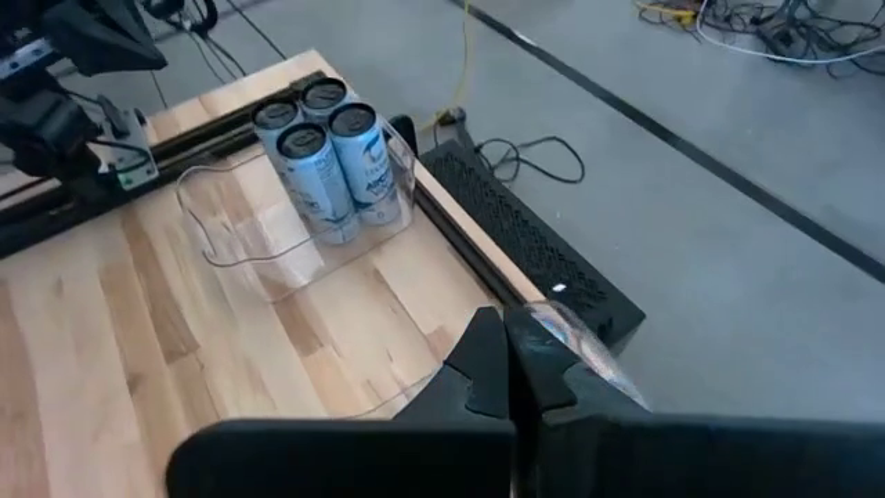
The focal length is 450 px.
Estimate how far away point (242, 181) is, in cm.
66.8
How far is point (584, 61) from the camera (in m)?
2.160
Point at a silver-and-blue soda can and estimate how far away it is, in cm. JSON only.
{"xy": [354, 123], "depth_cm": 48.6}
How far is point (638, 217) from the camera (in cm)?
161.9
